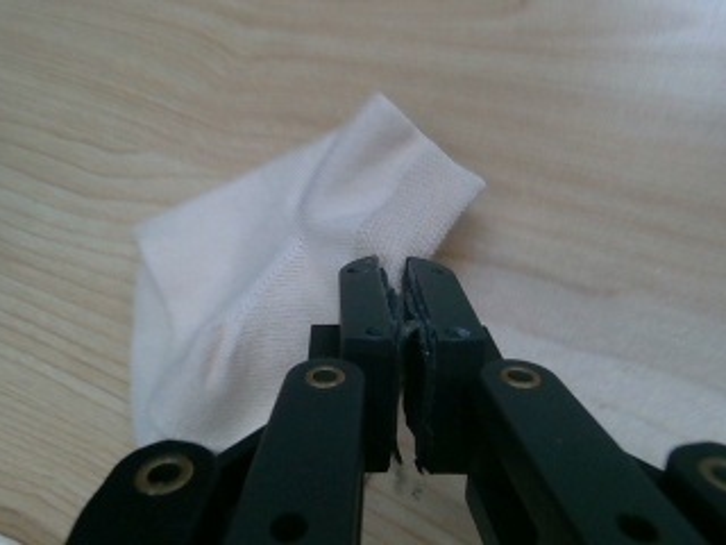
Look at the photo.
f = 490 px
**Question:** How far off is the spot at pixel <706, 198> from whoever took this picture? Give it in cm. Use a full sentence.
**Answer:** The z-distance from the camera to the spot at pixel <706, 198> is 12.7 cm.

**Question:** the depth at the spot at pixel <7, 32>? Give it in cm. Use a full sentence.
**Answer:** The camera sees the spot at pixel <7, 32> at a depth of 21.1 cm.

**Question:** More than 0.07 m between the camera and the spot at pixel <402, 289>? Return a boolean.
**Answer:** true

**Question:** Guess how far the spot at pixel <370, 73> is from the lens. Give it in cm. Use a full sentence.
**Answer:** The depth of the spot at pixel <370, 73> is 16.3 cm.

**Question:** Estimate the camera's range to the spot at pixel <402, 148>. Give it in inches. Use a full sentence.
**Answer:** The spot at pixel <402, 148> is at a depth of 5.4 in.

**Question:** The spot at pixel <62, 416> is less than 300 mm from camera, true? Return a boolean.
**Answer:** true

